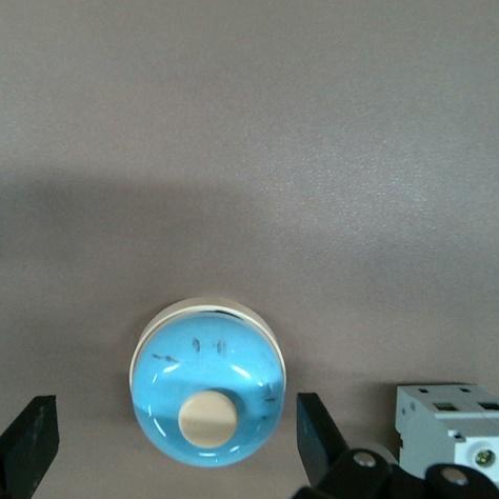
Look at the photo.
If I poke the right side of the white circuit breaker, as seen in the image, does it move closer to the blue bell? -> yes
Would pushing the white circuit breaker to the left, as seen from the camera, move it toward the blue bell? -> yes
